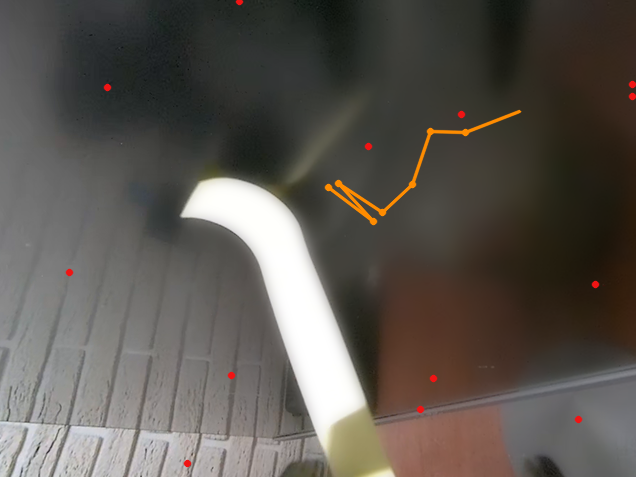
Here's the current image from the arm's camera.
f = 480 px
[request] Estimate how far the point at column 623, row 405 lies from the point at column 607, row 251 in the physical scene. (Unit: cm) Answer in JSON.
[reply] {"estimate_cm": 33.3}
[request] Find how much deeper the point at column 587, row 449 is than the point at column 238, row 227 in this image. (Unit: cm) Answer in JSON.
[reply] {"estimate_cm": 27.6}
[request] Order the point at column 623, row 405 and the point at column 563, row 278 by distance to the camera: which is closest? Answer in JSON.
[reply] {"estimate": "point at column 563, row 278"}
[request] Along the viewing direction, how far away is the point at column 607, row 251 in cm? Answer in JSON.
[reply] {"estimate_cm": 11.1}
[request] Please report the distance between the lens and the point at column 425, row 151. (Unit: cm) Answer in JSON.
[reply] {"estimate_cm": 8.7}
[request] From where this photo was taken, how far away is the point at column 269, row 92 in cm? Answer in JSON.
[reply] {"estimate_cm": 8.1}
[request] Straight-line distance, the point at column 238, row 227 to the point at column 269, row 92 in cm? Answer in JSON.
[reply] {"estimate_cm": 3.6}
